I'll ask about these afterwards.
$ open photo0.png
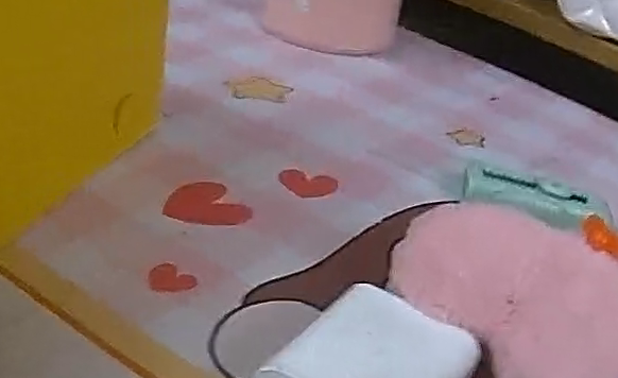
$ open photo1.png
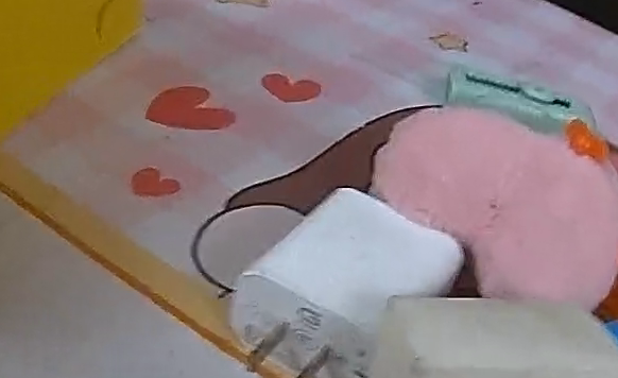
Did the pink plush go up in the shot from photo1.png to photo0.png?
no
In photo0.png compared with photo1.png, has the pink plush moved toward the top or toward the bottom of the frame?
toward the bottom
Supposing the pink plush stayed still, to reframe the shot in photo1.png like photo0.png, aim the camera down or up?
up
